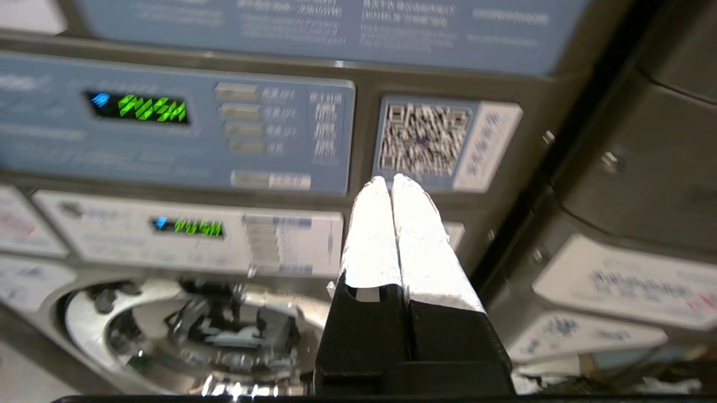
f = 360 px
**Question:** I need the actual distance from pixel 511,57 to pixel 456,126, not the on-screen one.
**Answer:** About 0.058 m, straight-line.

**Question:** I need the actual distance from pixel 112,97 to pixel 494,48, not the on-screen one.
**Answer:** About 0.252 m, straight-line.

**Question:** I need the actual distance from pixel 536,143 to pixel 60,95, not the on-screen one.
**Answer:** About 0.348 m, straight-line.

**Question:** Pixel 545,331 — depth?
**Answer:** 0.455 m from the camera.

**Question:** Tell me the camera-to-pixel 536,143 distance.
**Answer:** The depth is 0.293 m.

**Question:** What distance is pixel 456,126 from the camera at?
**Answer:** 0.268 m from the camera.

